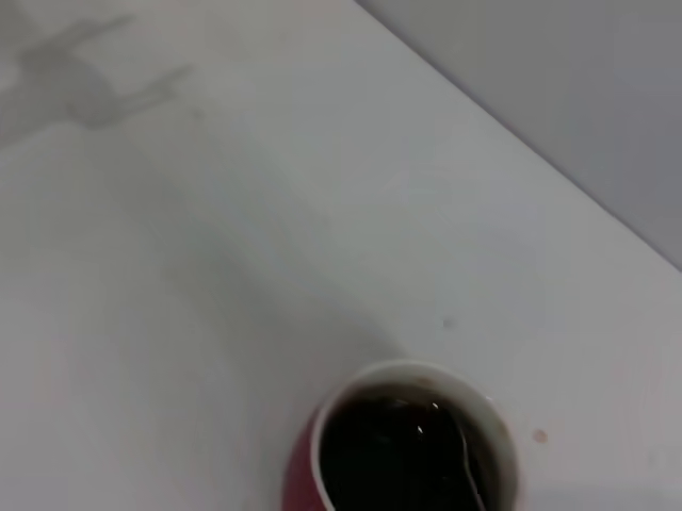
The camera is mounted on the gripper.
- Quick one: pixel column 153, row 195 or pixel column 227, row 488, which is farther out from the camera? Format: JSON
- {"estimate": "pixel column 153, row 195"}
- Is pixel column 201, row 310 at less than 44 cm from the camera? Format: JSON
- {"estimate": true}
- Verify: pixel column 392, row 75 has smaller depth from the camera than pixel column 444, row 325. Format: JSON
- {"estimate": false}
- how far away is pixel column 15, row 331 from the camera in this shot
Answer in centimetres. Format: JSON
- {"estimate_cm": 32.4}
- Does the gap between the lens and pixel column 128, row 419 exceed 14 cm? Format: JSON
- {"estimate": true}
- Pixel column 15, row 331 from pixel column 444, row 325, distance in centimetres? Format: JSON
- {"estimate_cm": 22.3}
